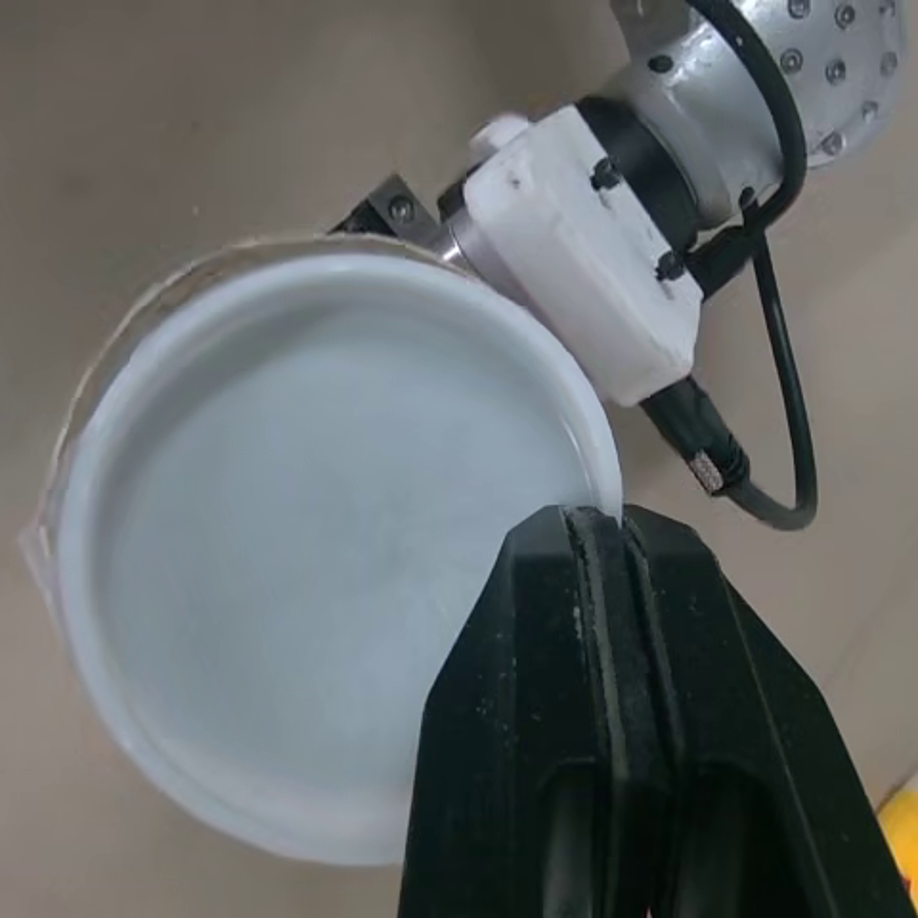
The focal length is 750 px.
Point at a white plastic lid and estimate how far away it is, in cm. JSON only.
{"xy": [308, 463], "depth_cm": 9.7}
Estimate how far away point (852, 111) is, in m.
0.185
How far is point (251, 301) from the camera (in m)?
0.082
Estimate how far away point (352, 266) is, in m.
0.085
